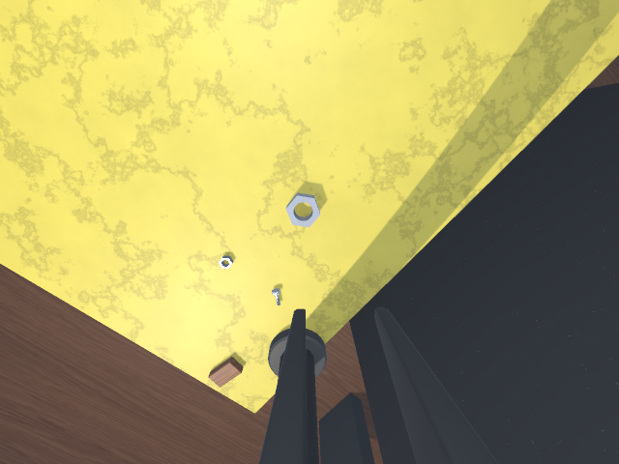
pixel (385, 40) range from camera = 31.8 cm
pixel (271, 136) range from camera = 34.8 cm
3D dist the nut @ (302, 219) to the block @ (225, 371) = 27.4 cm
pixel (44, 453) → the bolt @ (276, 294) length = 230.1 cm
